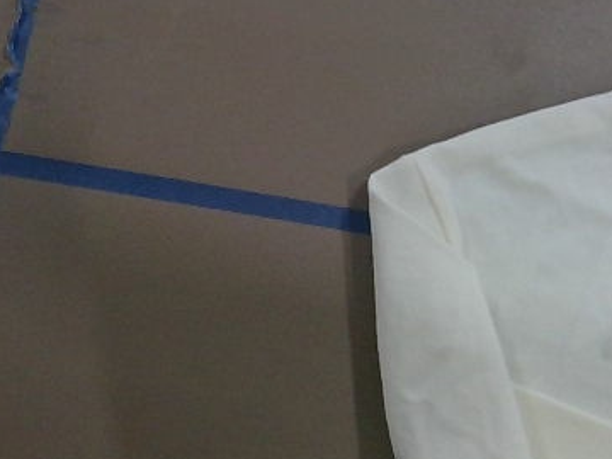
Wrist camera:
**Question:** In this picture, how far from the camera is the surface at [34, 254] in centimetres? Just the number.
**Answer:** 32.3

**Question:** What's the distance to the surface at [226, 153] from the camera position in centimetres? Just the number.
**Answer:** 34.1

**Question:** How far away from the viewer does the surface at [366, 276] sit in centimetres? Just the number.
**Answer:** 33.9

